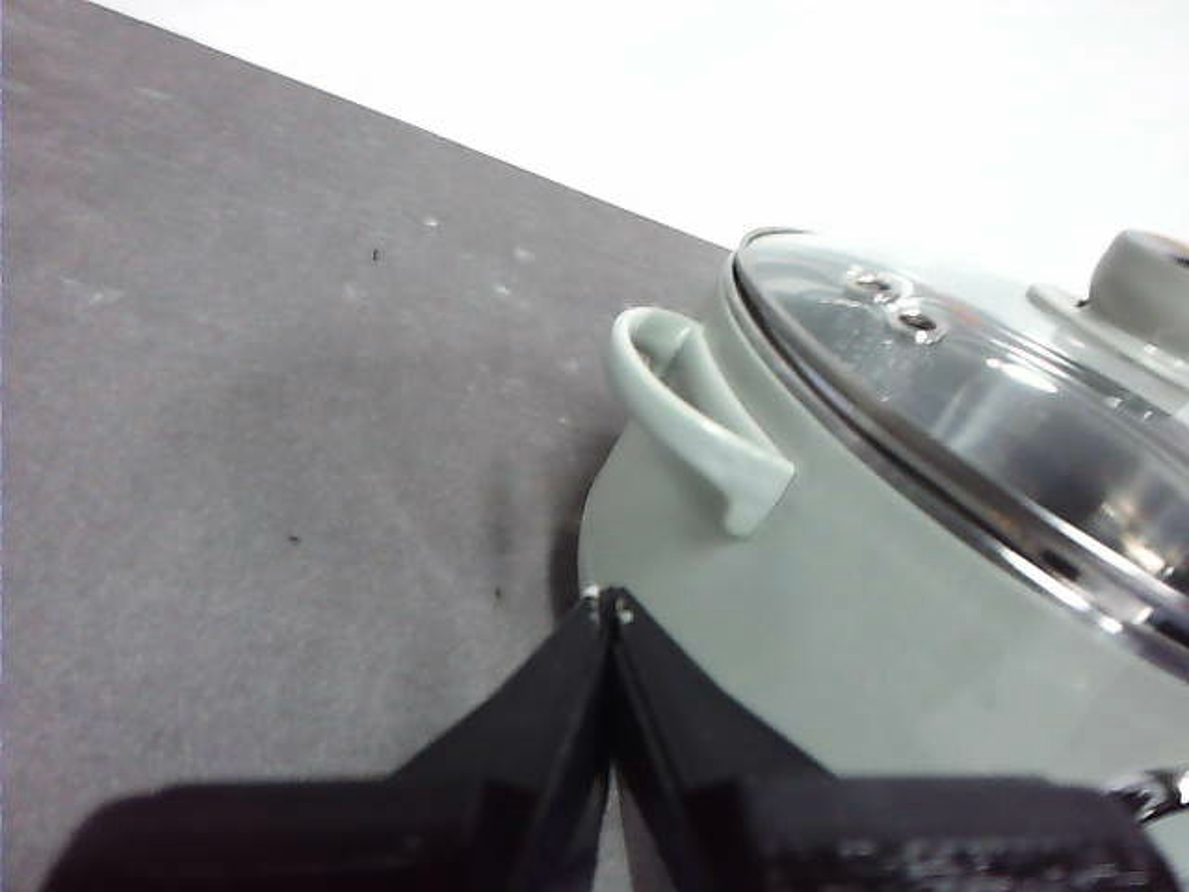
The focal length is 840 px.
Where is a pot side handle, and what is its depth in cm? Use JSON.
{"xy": [740, 465], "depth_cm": 20.2}
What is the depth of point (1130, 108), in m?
0.746
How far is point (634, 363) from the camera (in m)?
0.211
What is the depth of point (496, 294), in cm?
50.8
